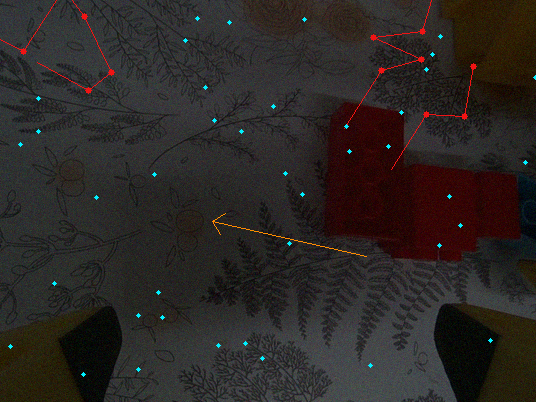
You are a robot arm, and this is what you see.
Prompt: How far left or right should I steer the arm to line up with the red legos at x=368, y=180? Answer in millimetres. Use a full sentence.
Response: Centering the tool tip on the red legos at x=368, y=180 calls for a sideways translation of 44 mm right.

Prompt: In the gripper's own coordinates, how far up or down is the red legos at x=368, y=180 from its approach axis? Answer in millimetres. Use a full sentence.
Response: In the tool frame, the up-or-down offset from the tool line to the red legos at x=368, y=180 is 13 mm up.

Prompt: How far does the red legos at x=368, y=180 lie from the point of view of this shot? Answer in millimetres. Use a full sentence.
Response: In this image, the depth of the red legos at x=368, y=180 is roughly 155 mm.

